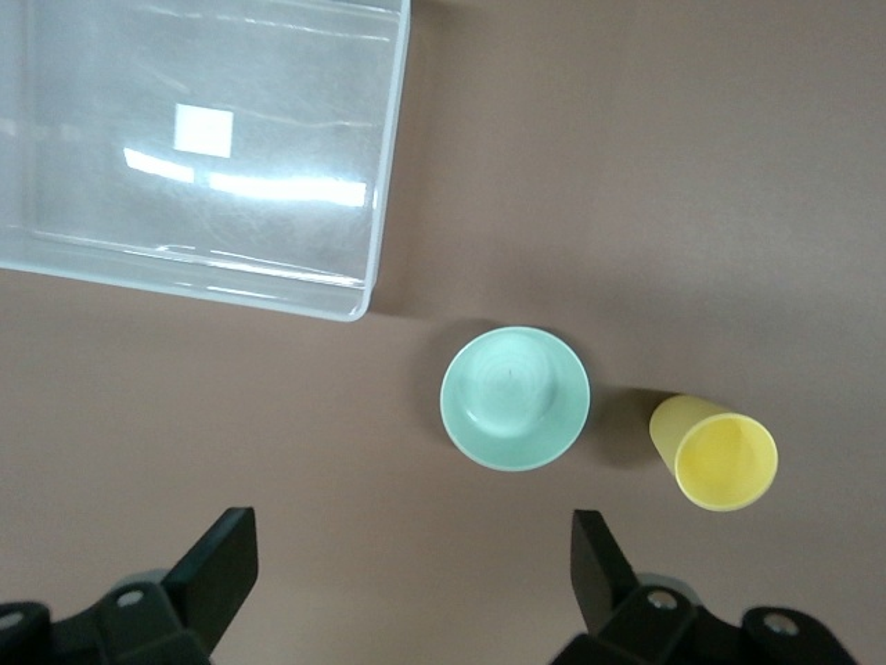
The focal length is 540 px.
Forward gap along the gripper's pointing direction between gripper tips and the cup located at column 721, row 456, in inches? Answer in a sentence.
Only counting the approach direction, the cup located at column 721, row 456 is forward of the fingertip plane by 10.6 inches.
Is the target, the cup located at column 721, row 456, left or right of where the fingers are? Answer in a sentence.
To center on the cup located at column 721, row 456, the arm must translate right.
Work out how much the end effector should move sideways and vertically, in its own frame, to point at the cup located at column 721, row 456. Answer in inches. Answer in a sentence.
Aligning the claw with the cup located at column 721, row 456 in the gripper's own frame takes 9.2 inches right and 2.3 inches down.
